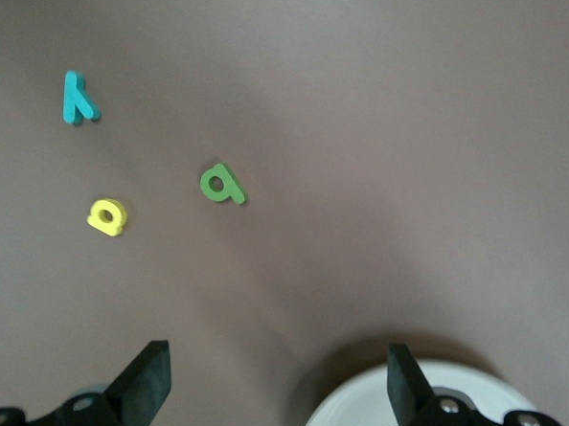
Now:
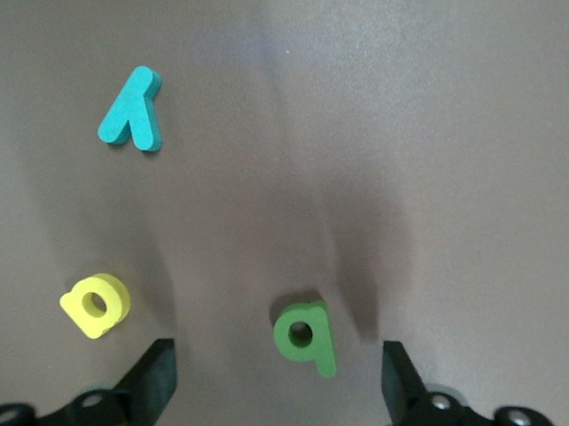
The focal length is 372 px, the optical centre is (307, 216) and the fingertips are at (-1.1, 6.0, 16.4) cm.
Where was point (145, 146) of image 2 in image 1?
[90, 116]
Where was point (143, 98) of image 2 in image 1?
[77, 90]
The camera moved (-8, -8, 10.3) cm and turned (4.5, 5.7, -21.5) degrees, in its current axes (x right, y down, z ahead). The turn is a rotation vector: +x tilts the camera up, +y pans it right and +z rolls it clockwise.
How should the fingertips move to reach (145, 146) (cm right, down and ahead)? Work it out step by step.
Same point in image 1: (90, 116)
Lens distortion: small
Corrected for the turn = (90, 116) rotated by (-4.5, -5.7, 21.5) degrees = (94, 60)
Parallax in y = 60 - 146 = -86 px
Pixels from centre = 60 - 216 = -156 px
Depth = (focal length * move down - pixels from centre * move ahead) / parallax = (372 * (-8) - (-156) * 10.3) / (-86) = (-2976 - (-1606.8)) / (-86) = -1369.2 / (-86) = 15.9 cm
Right of the camera = (x - centre x) * depth / focal length = (145 - 307) * 15.9 / 372 = -6.9 cm
Down from the camera = (y - centre y) * depth / focal length = (146 - 216) * 15.9 / 372 = -3.0 cm
From the fingertips = (right, down, depth) - fingertips = (-6.9, -3.0, 15.9) - (-1.1, 6.0, 16.4) = (-5.8, -9.0, -0.5) cm
Is that point where the fingertips would close? no
